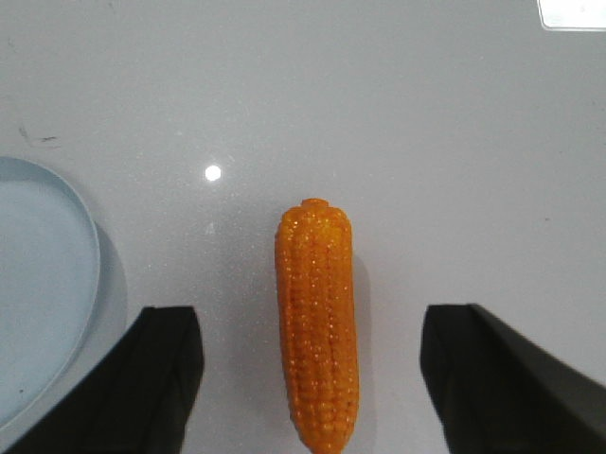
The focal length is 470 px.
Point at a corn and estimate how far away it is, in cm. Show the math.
Location: (318, 345)
Opposite edges: (280, 328), (354, 324)
Size in the image = √((354 - 280)² + (328 - 324)²) = 74 px
Physical size ≈ 4.0 cm
Distance = focal length · physical size / size in the image = 470 · 4.0 / 74 = 25.4 cm
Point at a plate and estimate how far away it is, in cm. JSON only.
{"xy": [49, 240], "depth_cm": 31.5}
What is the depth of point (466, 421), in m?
0.09
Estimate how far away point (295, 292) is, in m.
0.25
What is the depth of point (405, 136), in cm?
34.0
